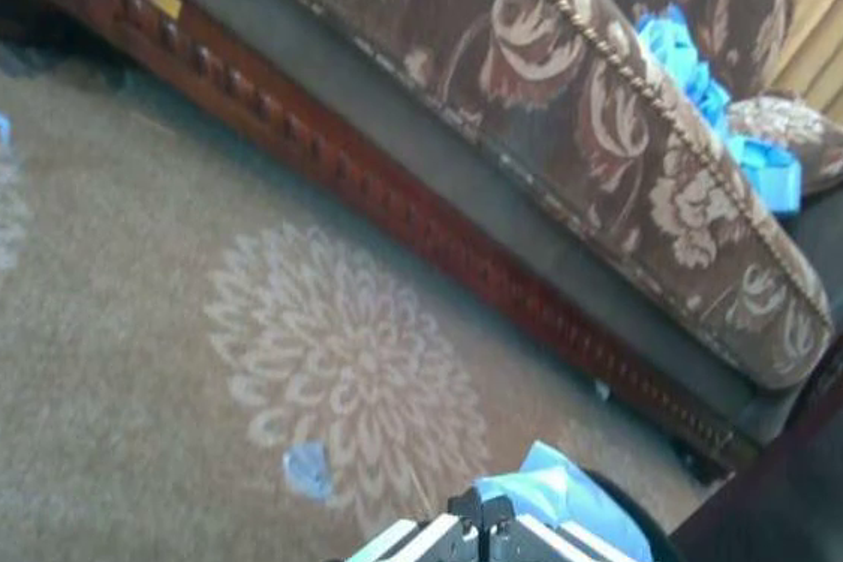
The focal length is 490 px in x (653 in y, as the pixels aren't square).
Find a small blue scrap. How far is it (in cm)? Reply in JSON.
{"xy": [306, 460], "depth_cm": 54.0}
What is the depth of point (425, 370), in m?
0.79
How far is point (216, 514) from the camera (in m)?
0.44
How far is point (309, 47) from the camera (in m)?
0.63
